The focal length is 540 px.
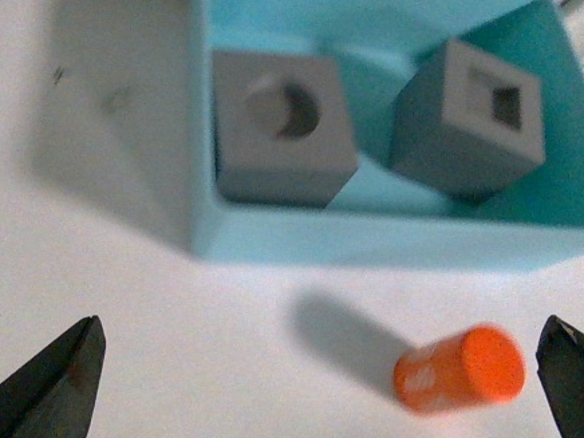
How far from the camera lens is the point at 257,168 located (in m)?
0.320

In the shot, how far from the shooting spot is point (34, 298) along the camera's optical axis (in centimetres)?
32.3

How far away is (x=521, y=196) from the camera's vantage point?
0.480 metres

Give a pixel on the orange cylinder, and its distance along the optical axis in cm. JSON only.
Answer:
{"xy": [458, 369], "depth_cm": 31.7}

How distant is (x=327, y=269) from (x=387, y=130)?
152 millimetres

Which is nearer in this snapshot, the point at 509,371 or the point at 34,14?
the point at 509,371

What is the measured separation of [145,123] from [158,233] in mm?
90

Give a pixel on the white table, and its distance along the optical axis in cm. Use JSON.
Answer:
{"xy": [7, 283], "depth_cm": 32.1}

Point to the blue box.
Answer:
[194,82]

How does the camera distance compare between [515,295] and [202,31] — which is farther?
[515,295]

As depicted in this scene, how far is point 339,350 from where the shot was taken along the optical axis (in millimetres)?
380

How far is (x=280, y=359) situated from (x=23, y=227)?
7.52 inches

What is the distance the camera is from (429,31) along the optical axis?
50.0 cm

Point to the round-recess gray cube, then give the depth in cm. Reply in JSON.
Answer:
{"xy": [252, 154], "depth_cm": 32.2}

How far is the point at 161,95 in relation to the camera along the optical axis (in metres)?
0.414

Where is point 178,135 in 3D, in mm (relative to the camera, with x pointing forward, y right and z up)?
(405, -87, 64)

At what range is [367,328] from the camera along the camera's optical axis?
394mm

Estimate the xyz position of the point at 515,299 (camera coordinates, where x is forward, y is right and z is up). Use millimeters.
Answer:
(452, 184, -66)

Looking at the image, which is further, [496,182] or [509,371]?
[496,182]

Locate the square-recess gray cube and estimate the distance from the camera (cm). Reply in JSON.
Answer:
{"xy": [435, 149], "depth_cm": 41.8}

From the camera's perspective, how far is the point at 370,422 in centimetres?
36.6

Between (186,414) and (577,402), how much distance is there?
0.906 ft
